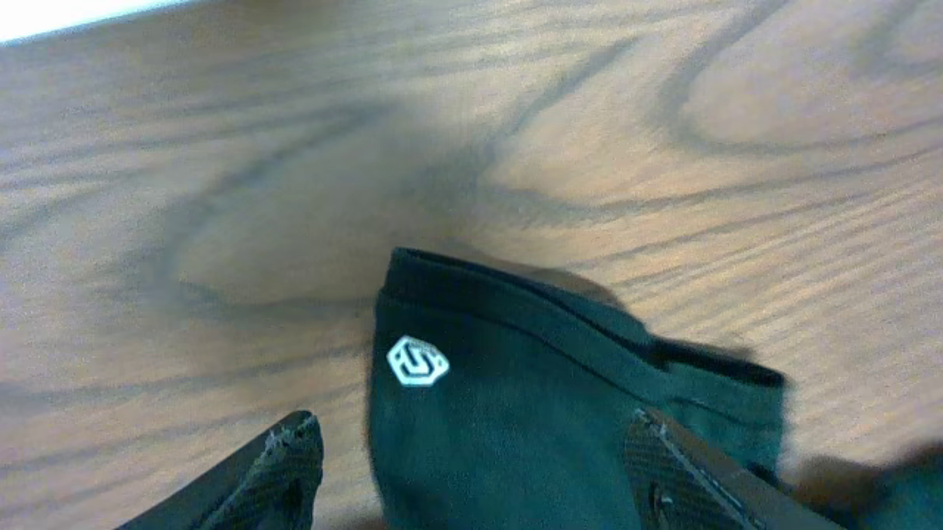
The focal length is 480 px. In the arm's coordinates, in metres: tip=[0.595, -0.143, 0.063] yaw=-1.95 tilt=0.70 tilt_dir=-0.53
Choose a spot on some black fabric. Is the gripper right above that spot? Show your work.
Black fabric: at (495, 442)
Going straight down, the gripper lands at: (446, 411)
Error right in the picture ≈ 0.017 m
Error up in the picture ≈ -0.010 m
Picture right, in the arm's axes = (cos(yaw), sin(yaw)) = (cos(-1.95), sin(-1.95)) = (-0.370, -0.929)
Picture up, in the arm's axes = (-sin(yaw), cos(yaw)) = (0.929, -0.370)
Move = error right × picture right + error up × picture up = 0.017 × (-0.370, -0.929) + (-0.010) × (0.929, -0.370) = (-0.016, -0.012) m
New position = tip + move = (0.595, -0.143) + (-0.016, -0.012) = (0.579, -0.155) m
Length of the move = √((-0.016)² + (-0.012)²) = 0.02000 m
Lined up (within 0.02 m)? 0.02000 ≥ 0.02, so no
